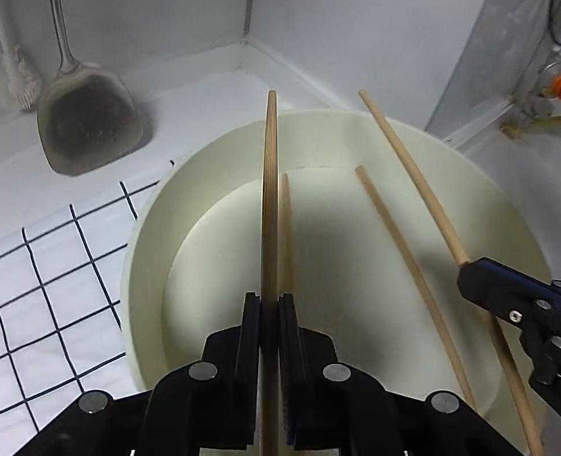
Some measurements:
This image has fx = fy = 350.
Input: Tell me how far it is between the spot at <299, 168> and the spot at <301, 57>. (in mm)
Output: 150 mm.
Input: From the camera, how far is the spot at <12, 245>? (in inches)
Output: 8.7 in.
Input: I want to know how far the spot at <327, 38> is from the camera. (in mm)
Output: 312 mm.
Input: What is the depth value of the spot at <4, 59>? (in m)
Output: 0.216 m.
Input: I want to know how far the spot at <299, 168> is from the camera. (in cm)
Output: 29.3 cm.
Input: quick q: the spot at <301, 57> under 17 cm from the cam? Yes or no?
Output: No.
